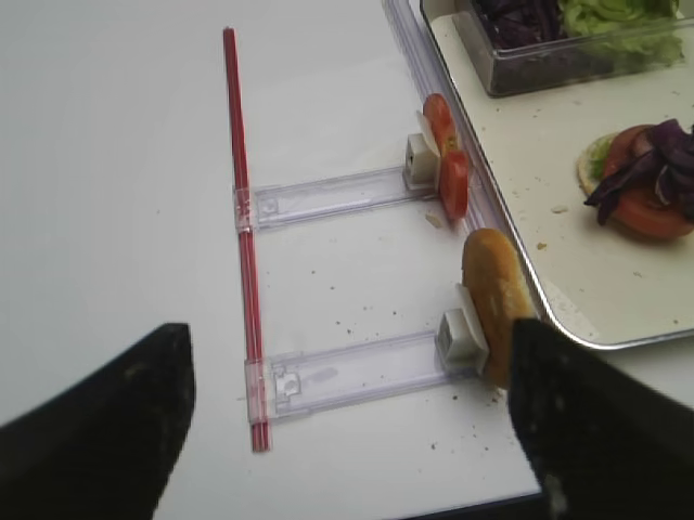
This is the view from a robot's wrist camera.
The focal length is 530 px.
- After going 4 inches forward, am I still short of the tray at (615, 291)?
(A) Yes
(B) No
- A
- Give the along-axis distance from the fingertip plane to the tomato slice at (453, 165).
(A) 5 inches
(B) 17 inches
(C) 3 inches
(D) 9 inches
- D
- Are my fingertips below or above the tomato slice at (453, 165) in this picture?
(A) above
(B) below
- B
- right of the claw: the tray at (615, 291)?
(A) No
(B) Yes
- B
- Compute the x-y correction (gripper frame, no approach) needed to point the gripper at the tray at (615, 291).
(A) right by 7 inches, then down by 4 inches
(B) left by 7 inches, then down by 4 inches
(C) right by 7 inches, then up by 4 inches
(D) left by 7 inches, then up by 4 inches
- A
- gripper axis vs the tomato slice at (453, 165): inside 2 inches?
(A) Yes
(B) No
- B
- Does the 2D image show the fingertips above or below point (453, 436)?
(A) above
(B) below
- A
